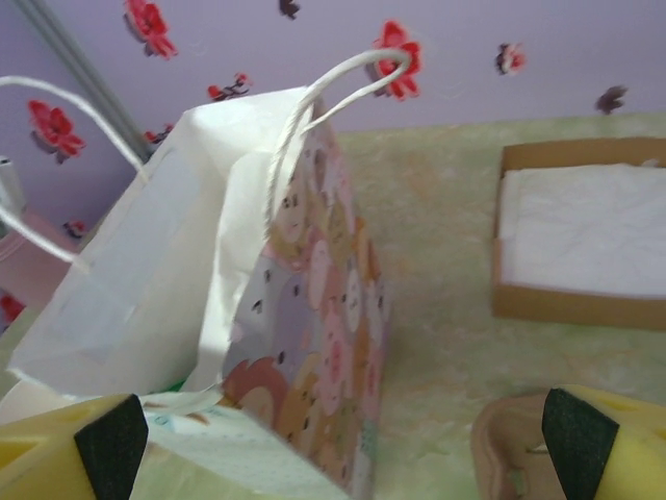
Question: Please tell me whether the spot at column 597, row 246 or the spot at column 117, row 242 is farther from the camera.
Answer: the spot at column 597, row 246

Question: Guess how far the spot at column 144, row 195 is from the lens.
Answer: around 262 mm

Question: Figure out whether the spot at column 409, row 278 or the spot at column 121, row 288 is nearer the camera.
Answer: the spot at column 121, row 288

Question: camera to the spot at column 199, row 434 distance pls
Answer: around 207 mm

Question: From the camera, how far is the spot at column 290, row 202?
Answer: around 210 mm

